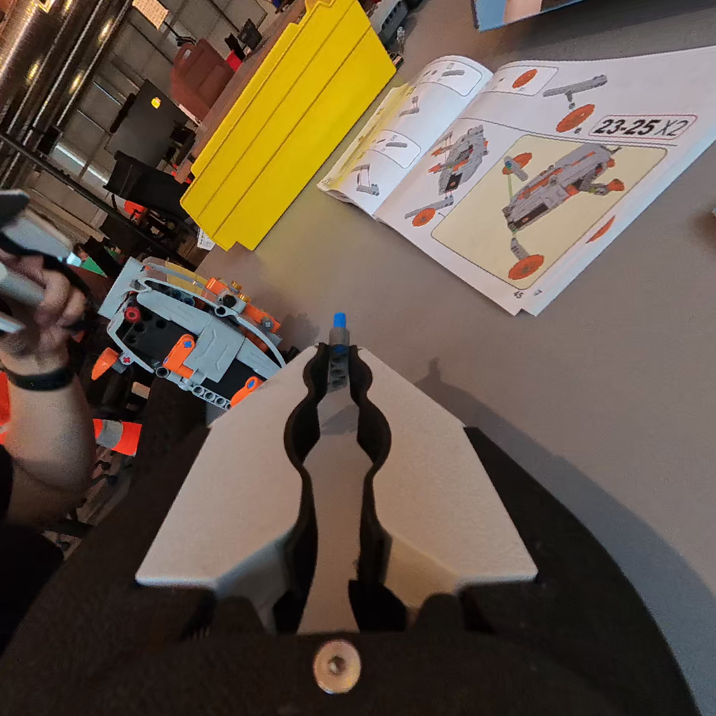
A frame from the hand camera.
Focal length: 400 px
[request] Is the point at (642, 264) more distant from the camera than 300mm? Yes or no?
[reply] No
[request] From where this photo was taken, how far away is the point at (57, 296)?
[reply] Maybe 354mm.
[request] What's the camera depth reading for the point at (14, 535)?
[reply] Roughly 321mm.
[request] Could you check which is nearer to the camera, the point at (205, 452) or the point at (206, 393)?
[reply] The point at (205, 452) is nearer.
